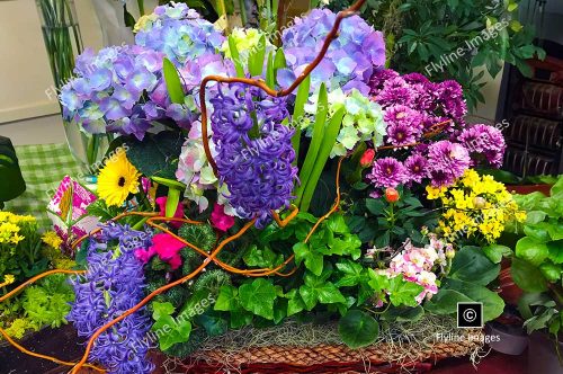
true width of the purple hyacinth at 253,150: 8.6cm.
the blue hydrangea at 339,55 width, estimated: 14.6cm.
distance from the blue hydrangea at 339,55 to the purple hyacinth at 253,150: 27.5cm.
